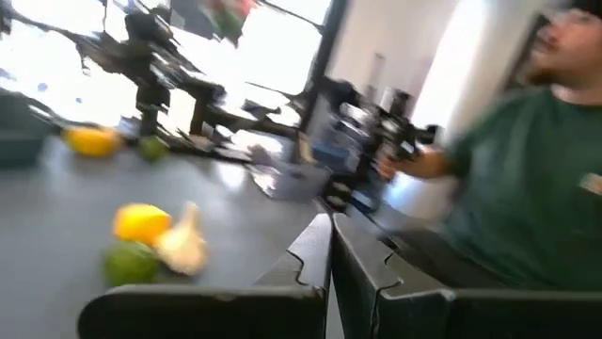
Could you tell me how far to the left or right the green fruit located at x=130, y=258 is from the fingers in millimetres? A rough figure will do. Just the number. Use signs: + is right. -181
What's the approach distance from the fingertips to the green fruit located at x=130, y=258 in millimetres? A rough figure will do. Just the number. 153
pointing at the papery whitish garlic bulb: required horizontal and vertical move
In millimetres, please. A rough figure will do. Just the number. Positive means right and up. -149, -138
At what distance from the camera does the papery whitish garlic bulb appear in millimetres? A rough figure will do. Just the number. 341
